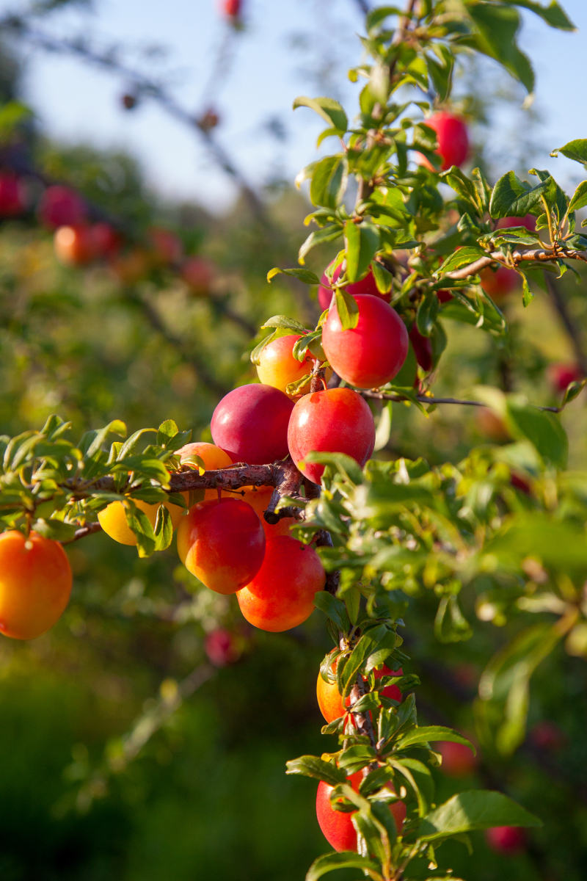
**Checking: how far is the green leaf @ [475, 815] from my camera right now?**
0.228 m, roughly.

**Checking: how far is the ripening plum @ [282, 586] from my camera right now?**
0.279 m, roughly.

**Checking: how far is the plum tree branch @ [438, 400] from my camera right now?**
0.291 m, roughly.

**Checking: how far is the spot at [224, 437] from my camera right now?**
0.293 m, roughly.

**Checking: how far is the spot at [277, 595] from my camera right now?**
0.279 m, roughly.

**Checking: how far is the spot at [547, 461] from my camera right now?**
0.192 m, roughly.

